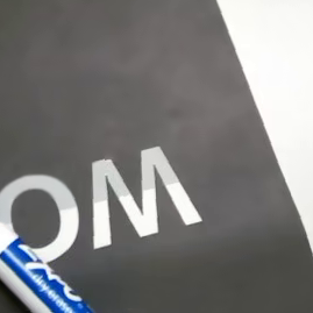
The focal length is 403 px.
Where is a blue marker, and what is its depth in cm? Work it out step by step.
Position in the image: (36, 283)
Endpoints: (31, 309), (62, 280)
Size in pixels = sqrt((62 - 31)^2 + (309 - 280)^2) = 42 px
Physical size: about 1.6 cm
Distance = focal length * physical size / size in pixels = 403 * 1.6 / 42 = 15.4 cm
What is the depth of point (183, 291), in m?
0.17
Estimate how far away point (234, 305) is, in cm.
17.4
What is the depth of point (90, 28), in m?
0.20
